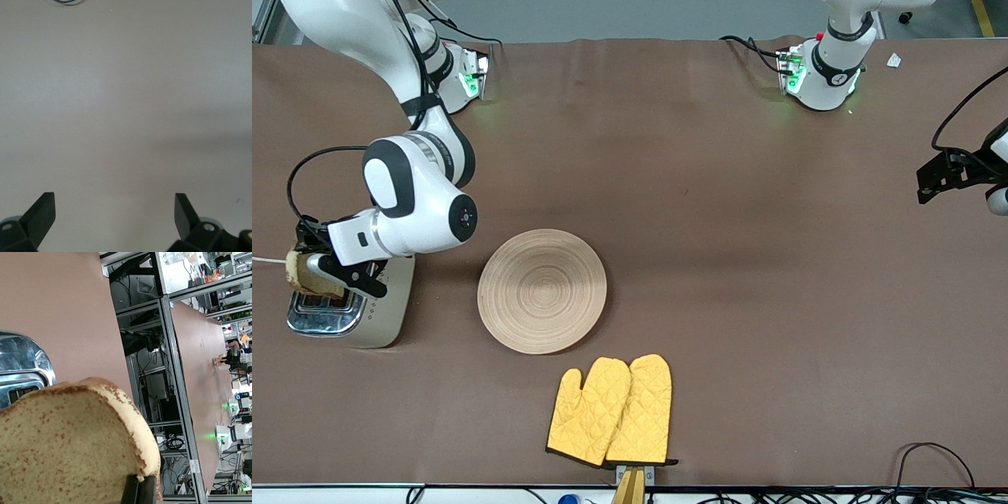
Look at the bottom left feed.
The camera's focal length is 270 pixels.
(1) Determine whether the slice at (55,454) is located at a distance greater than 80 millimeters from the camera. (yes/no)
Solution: yes
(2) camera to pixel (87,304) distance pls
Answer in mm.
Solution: Depth: 707 millimeters.
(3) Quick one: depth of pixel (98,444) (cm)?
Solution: 16.6 centimeters, roughly.
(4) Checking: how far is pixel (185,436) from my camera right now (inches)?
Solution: The depth is 58.8 inches.
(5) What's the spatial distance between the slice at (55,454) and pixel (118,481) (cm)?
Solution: About 4.8 centimeters.
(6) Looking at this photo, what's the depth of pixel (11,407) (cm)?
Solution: It's roughly 19.3 centimeters from the lens.
